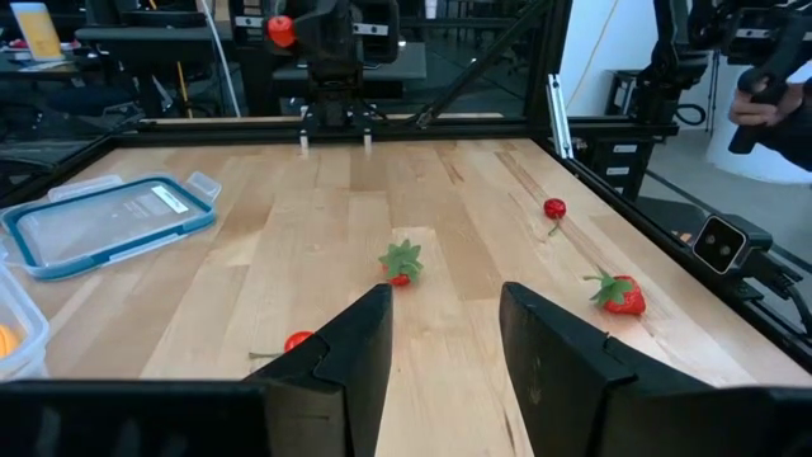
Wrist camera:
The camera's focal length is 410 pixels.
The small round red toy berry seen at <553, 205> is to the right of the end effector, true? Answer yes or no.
yes
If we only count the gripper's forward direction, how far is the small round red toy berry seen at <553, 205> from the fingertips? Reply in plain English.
In the gripper's forward direction, the gap from the tips to the small round red toy berry seen at <553, 205> measures 0.371 meters.
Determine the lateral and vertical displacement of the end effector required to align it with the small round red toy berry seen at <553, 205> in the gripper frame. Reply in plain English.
The alignment correction needed for the small round red toy berry seen at <553, 205> in the gripper frame is 0.159 meters right and 0.079 meters down.
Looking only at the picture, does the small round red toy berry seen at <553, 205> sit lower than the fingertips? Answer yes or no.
No.
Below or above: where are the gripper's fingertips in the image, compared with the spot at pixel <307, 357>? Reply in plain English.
In the image, the gripper's fingertips are above the spot at pixel <307, 357>.
